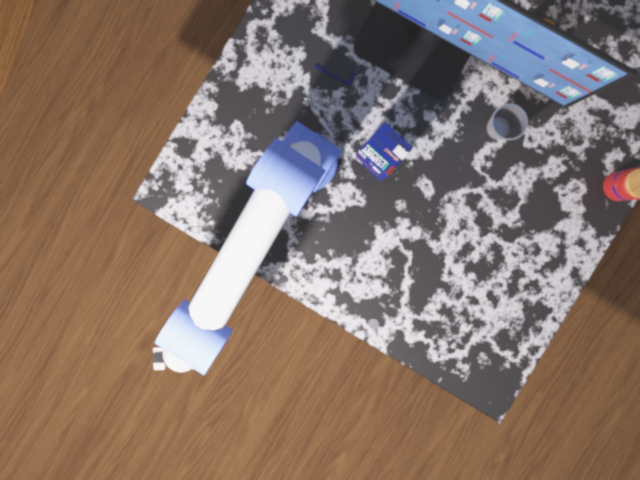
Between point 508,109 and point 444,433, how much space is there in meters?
1.136

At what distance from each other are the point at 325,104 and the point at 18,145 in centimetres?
111.9

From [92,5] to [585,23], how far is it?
1393 mm

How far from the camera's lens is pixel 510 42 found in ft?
5.095

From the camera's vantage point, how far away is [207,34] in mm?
2620

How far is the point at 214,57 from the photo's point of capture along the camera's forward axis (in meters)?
2.621

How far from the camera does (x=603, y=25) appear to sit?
1901 mm

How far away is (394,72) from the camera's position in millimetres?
1893

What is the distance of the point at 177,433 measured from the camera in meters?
2.636

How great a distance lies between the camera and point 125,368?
2.634 meters

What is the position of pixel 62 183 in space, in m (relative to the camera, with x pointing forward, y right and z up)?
(2.626, -0.721, 0.158)

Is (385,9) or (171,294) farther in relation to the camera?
(171,294)

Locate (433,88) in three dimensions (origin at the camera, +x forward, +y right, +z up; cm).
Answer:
(189.3, 22.9, 30.6)

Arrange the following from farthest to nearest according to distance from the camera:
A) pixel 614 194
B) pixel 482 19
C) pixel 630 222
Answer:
pixel 630 222 > pixel 614 194 > pixel 482 19

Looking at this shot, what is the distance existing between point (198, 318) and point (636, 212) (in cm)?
152.7

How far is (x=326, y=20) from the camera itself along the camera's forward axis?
1.901 m

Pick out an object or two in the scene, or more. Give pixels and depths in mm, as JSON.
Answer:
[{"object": "box", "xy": [383, 152], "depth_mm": 1689}]

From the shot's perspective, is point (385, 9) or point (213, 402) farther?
point (213, 402)
